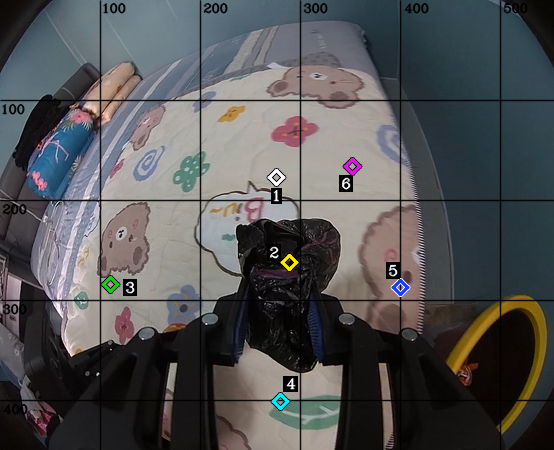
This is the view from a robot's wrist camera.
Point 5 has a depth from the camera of 22.3 centimeters.
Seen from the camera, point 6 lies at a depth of 30.7 centimeters.
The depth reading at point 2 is 10.4 centimeters.
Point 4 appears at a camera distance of 20.0 centimeters.
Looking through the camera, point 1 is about 34.0 centimeters away.
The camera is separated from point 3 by 37.1 centimeters.
